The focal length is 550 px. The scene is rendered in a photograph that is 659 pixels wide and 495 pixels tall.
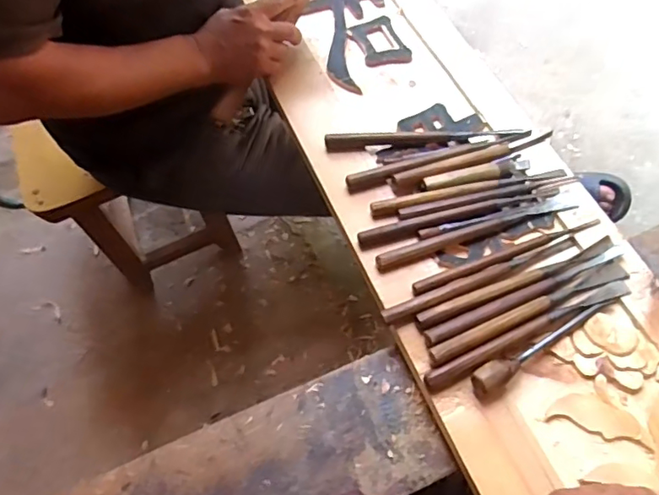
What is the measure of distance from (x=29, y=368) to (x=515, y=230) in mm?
1111

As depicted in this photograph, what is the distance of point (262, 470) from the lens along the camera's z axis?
1.879 feet

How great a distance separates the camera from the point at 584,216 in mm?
643

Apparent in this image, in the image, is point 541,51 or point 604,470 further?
point 541,51

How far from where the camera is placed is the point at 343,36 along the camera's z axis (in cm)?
84.4

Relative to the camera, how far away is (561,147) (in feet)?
4.663

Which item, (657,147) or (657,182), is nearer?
(657,182)

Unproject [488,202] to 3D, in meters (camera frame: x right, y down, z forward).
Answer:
(0.196, -0.056, 0.662)

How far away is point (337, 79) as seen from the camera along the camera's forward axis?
2.624ft

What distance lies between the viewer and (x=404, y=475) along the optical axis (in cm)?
55.4

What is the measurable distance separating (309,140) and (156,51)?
0.214 m

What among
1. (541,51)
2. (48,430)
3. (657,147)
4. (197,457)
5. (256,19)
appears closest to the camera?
(197,457)

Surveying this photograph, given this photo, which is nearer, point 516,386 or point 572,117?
point 516,386

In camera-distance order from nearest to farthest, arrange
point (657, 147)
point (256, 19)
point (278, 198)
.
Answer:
point (256, 19) < point (278, 198) < point (657, 147)

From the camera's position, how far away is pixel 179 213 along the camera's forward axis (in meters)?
1.396

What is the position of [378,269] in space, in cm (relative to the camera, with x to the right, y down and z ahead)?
(5.7, 2.6, 62.4)

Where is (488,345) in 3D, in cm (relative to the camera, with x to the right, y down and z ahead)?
(16.6, 10.3, 56.0)

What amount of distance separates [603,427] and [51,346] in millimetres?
1174

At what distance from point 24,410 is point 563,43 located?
167.3 centimetres

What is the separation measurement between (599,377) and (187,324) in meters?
0.922

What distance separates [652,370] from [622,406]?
0.180 ft

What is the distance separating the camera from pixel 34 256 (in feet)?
4.568

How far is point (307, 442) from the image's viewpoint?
58.2cm
